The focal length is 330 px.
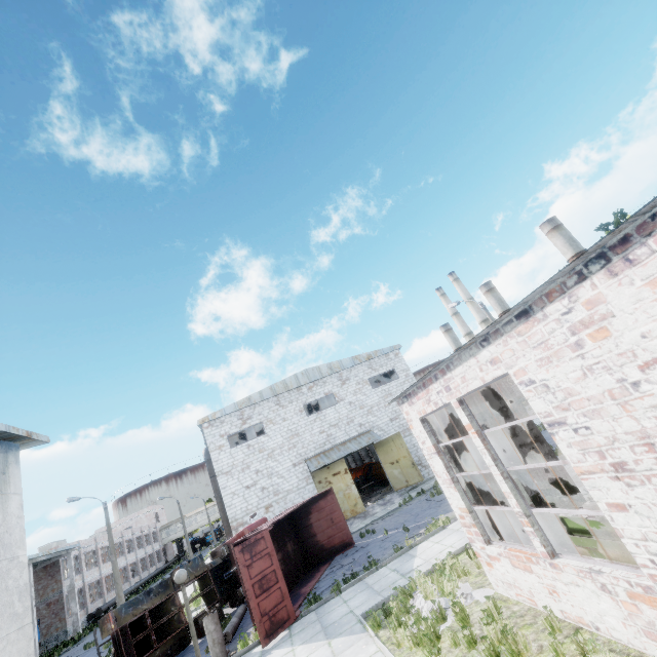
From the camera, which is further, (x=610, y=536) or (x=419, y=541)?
(x=419, y=541)

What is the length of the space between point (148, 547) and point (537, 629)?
73.9 metres

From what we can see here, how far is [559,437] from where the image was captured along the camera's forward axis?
500cm

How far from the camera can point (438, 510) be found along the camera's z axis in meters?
16.8

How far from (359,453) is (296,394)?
2919 cm

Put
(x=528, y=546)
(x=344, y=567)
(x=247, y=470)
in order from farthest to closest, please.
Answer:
(x=247, y=470) > (x=344, y=567) > (x=528, y=546)

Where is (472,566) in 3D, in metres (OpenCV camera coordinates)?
(4.23, 6.96, 9.62)

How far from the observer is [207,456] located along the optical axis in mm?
30359

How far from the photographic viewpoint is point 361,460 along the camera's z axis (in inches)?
2061

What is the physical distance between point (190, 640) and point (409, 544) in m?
10.7

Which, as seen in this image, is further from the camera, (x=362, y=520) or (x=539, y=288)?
(x=362, y=520)

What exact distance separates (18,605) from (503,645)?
9.78 m

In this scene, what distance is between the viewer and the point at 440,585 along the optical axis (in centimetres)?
866

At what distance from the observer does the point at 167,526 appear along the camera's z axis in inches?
2731

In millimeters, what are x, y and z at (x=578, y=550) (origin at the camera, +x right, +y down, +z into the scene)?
(5121, 4554, 6730)

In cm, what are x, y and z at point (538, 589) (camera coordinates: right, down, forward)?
(414, 516, 648)

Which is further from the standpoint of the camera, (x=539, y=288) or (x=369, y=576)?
(x=369, y=576)

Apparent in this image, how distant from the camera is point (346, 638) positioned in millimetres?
9047

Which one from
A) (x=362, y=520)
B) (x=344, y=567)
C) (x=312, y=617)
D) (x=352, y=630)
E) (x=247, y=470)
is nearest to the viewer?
(x=352, y=630)

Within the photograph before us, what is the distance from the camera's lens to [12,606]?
6863 millimetres

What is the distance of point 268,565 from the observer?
12000 mm

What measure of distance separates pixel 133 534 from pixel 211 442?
46435 mm

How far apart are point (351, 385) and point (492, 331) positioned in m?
24.2
